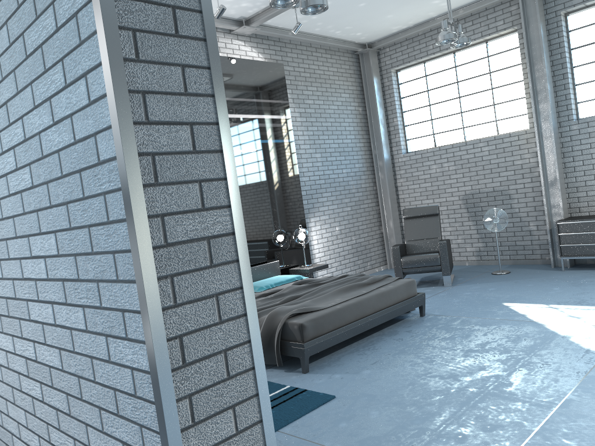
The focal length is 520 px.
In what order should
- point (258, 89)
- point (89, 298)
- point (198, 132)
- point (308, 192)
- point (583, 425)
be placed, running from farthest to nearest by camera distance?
point (308, 192) > point (258, 89) > point (583, 425) > point (89, 298) > point (198, 132)

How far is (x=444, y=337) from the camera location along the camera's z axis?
187 inches

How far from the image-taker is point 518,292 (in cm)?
609

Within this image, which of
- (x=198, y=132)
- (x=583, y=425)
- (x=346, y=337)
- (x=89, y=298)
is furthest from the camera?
(x=346, y=337)

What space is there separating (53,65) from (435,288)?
6.34m

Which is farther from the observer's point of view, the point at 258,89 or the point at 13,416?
the point at 258,89

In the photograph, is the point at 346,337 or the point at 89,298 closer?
the point at 89,298

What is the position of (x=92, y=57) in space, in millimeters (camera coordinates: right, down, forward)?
(-476, -385, 1195)

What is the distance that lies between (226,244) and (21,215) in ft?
2.66

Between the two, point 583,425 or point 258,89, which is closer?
point 583,425

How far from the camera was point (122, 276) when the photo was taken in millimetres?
1229

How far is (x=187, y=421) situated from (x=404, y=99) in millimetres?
8657

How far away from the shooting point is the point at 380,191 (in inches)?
363

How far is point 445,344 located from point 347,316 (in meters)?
0.90

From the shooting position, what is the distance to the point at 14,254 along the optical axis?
5.85 ft

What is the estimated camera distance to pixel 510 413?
3.08 meters

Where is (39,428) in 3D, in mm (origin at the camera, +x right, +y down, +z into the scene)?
(-924, 735, 1843)

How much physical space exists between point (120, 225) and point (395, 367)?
3389mm

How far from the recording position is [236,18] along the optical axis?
697 centimetres

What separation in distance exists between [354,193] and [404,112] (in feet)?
5.75

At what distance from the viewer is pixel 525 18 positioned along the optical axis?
7.18 m

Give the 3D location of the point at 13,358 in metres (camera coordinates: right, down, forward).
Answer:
(-1.08, 0.52, 1.96)

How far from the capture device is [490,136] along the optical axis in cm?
812
